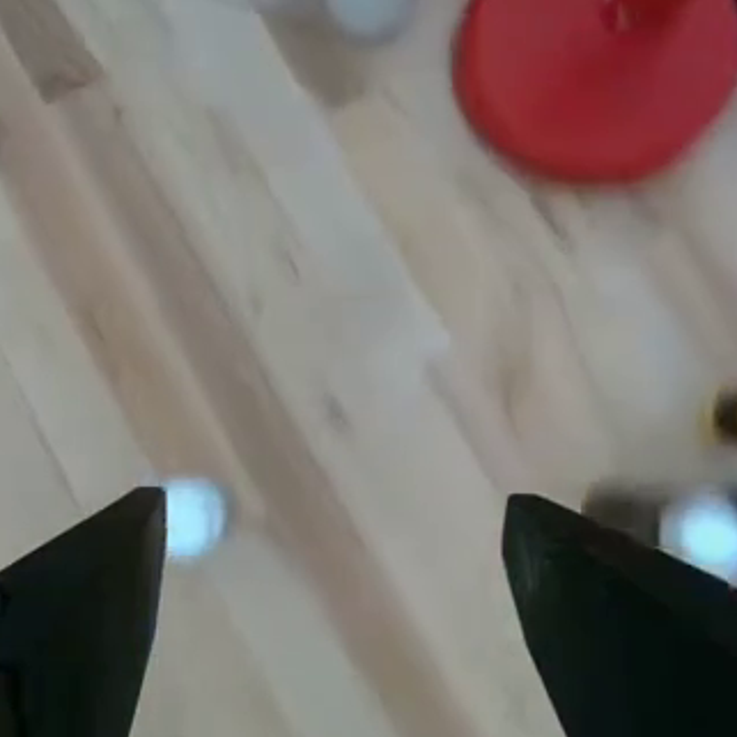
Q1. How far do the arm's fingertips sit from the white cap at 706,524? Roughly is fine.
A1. 0.25 m.

